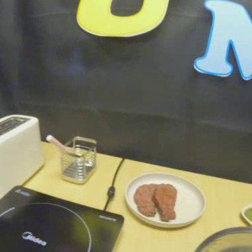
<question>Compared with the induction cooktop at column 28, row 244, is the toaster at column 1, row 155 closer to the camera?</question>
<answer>nope</answer>
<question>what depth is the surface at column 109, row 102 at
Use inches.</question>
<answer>29.3 inches</answer>
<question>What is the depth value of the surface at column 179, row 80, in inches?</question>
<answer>26.4 inches</answer>
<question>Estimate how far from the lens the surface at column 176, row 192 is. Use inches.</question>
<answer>21.8 inches</answer>
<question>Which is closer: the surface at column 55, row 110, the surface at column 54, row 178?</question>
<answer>the surface at column 54, row 178</answer>
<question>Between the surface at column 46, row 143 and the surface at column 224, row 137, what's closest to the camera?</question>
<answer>the surface at column 224, row 137</answer>
